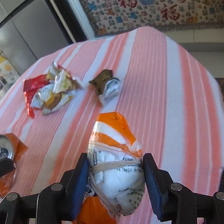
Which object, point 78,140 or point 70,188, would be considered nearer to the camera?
point 70,188

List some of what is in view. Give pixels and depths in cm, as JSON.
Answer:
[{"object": "steel refrigerator", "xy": [15, 2], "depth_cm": 79.8}]

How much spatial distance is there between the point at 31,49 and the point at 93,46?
3.506 ft

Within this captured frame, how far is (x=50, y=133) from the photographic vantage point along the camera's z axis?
275 millimetres

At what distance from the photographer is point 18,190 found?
21.6 centimetres

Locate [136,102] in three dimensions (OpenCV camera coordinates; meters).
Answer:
(0.038, -0.016, 0.247)

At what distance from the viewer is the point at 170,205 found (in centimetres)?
6.2

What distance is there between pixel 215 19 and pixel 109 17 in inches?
27.42

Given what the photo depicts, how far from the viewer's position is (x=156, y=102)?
0.753 ft

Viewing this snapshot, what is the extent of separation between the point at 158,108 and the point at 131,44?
0.745ft

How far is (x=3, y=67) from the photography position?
58.52 inches

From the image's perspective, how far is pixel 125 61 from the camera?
1.089 feet

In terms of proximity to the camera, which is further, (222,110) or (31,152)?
(31,152)

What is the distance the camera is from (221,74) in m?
0.77

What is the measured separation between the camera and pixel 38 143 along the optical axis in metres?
0.27

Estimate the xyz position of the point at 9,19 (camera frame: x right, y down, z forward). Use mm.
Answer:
(-877, -797, 934)

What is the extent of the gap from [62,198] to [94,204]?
0.03 m

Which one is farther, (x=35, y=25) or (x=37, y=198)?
(x=35, y=25)
